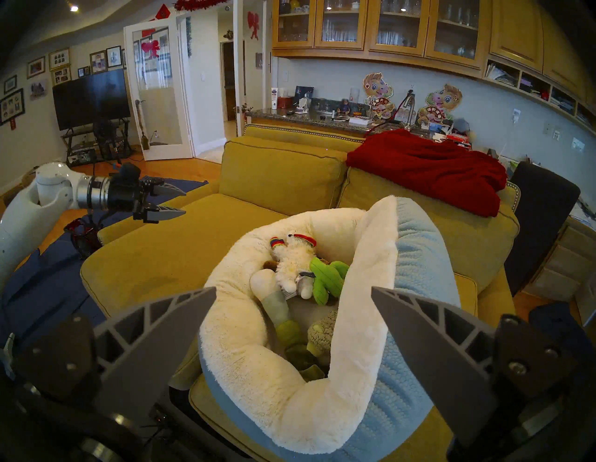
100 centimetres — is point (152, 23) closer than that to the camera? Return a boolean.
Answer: false
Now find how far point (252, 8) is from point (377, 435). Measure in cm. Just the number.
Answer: 282.5
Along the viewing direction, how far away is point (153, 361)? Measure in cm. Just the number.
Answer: 6.5
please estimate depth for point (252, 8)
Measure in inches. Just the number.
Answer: 70.5
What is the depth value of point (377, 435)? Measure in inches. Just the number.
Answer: 6.8
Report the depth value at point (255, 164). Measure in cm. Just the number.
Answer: 101.6
